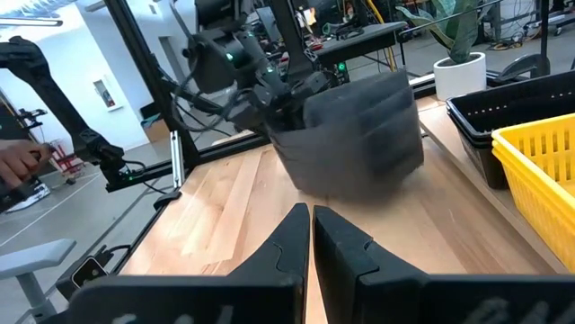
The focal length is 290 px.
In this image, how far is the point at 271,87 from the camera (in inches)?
16.16

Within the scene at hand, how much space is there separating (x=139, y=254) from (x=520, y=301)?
533mm

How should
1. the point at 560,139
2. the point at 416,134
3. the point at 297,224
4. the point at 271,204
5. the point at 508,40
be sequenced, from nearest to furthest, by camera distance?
the point at 297,224 → the point at 560,139 → the point at 416,134 → the point at 271,204 → the point at 508,40

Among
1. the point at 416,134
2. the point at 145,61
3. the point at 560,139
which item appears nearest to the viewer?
the point at 560,139

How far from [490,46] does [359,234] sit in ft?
14.816

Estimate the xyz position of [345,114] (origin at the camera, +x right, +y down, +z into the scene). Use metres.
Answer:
(0.064, -0.053, 0.315)

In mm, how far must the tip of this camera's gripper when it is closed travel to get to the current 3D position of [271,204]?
374

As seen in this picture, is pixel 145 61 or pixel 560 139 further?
pixel 145 61

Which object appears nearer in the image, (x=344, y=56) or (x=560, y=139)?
(x=560, y=139)

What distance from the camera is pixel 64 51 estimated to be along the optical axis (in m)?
3.977

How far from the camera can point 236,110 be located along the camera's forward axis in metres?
0.419

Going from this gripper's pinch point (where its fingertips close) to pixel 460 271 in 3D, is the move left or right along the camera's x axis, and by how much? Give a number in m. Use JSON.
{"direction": "right", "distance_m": 0.147}

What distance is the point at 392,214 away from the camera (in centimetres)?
35.9

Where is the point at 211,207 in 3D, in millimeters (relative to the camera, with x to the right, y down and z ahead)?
(-140, 82, 545)

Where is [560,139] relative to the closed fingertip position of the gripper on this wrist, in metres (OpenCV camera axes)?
(0.201, -0.037, 0.114)

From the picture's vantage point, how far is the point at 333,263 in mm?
76

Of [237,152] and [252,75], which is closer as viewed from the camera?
[252,75]

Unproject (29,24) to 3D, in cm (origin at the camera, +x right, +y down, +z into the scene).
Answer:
(-339.0, -182.5, 380.6)

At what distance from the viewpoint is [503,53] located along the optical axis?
10.381ft

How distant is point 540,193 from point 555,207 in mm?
13

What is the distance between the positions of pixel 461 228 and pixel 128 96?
4.907 metres

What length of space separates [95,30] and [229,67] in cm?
479.3

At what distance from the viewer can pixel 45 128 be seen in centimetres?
361.7

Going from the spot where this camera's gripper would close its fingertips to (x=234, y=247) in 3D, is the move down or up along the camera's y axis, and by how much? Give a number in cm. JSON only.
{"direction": "down", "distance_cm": 9.9}

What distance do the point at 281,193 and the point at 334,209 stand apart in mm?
119

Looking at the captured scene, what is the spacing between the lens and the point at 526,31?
329.6 centimetres

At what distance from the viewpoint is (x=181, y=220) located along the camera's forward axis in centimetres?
53.8
